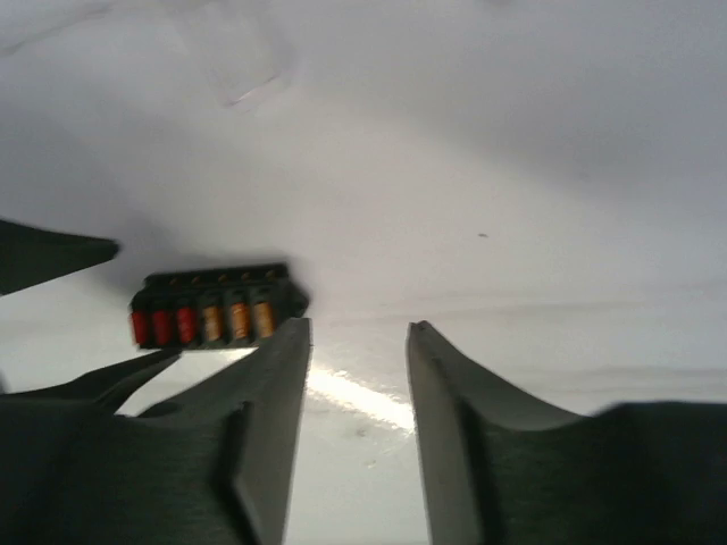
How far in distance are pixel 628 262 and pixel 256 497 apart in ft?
0.82

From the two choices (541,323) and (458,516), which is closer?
(458,516)

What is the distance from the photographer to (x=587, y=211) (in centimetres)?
25.2

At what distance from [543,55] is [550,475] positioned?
0.25 m

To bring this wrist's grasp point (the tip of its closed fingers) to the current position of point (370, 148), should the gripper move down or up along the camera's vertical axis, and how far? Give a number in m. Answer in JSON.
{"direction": "up", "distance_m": 0.092}

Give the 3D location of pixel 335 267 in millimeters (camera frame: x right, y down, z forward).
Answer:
(-19, -5, 278)

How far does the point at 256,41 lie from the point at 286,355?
0.22m

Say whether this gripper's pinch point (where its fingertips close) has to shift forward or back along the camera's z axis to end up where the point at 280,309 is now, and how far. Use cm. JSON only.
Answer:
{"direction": "forward", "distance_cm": 11.3}

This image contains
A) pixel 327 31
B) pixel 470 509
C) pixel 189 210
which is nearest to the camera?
pixel 470 509

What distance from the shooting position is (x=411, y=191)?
0.26 meters

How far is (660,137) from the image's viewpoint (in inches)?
9.43

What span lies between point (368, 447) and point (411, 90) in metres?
0.23

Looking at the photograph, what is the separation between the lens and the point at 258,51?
25.7cm

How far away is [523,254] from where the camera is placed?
26.2 centimetres

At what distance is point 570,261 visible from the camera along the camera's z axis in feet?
0.85

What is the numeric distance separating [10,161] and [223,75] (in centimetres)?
15.9

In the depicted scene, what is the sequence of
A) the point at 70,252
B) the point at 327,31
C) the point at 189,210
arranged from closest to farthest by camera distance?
the point at 70,252
the point at 327,31
the point at 189,210

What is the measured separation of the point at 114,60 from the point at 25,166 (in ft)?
0.31

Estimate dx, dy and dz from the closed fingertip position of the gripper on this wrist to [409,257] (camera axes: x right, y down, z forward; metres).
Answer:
(0.031, -0.029, 0.122)

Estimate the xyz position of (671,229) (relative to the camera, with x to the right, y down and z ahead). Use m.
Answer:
(0.172, -0.026, 0.248)

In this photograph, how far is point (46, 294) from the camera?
30.9cm

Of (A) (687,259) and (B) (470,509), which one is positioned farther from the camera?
(A) (687,259)

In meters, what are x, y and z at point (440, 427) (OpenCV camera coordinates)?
(0.015, 0.031, 0.090)

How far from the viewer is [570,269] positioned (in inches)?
10.23

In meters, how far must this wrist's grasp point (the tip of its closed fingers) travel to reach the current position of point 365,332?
0.14

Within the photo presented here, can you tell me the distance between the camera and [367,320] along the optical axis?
0.927 feet

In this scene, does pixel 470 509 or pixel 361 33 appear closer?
pixel 470 509
